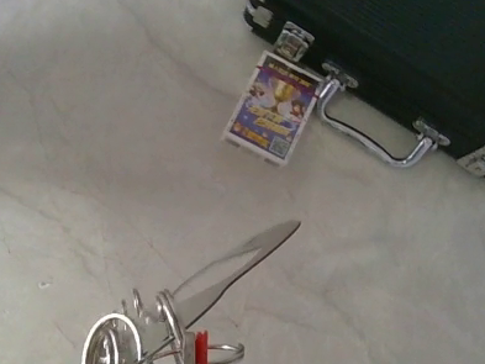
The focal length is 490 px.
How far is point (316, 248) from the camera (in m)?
0.42
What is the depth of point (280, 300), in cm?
41.1
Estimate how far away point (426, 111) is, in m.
0.40
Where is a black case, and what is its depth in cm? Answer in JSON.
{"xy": [463, 37], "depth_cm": 39.6}
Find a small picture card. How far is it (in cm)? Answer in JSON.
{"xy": [277, 104], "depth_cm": 41.8}
